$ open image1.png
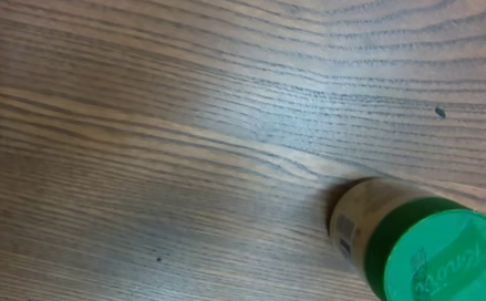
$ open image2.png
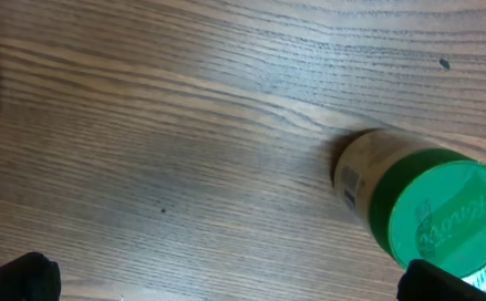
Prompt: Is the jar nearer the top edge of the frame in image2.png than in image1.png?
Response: yes

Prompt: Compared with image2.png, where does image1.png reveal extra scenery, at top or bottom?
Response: top

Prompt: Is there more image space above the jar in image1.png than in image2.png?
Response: yes

